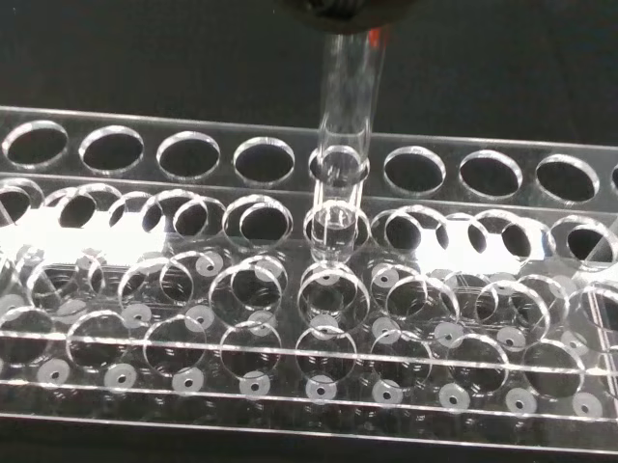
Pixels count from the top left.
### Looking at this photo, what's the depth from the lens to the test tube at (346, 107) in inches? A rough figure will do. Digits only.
7

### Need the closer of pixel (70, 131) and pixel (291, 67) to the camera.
pixel (70, 131)

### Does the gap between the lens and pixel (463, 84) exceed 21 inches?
No

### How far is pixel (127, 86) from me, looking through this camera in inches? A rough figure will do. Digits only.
12

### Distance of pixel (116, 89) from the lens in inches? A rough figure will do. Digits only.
12

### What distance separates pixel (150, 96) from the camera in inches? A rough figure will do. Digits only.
12

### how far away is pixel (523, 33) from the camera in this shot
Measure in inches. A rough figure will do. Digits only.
13

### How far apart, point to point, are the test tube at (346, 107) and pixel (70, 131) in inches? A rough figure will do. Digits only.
3

